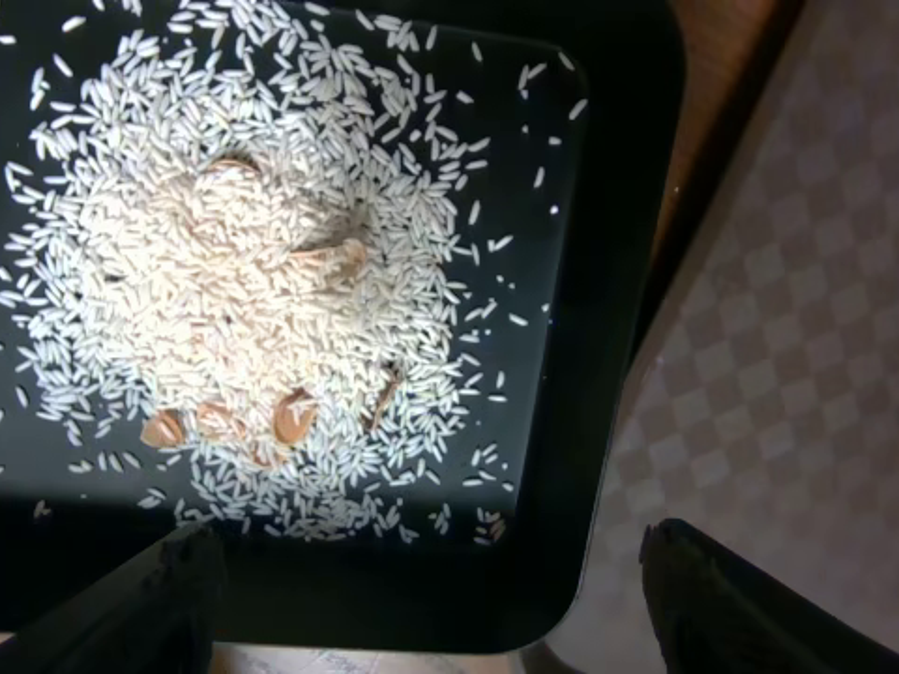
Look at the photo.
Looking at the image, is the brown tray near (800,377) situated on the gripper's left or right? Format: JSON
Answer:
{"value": "right"}
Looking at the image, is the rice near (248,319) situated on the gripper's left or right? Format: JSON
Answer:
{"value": "left"}
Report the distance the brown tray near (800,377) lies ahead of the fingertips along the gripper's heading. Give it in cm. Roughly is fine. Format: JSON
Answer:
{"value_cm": 11}
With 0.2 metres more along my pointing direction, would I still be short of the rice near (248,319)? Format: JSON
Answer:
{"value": false}
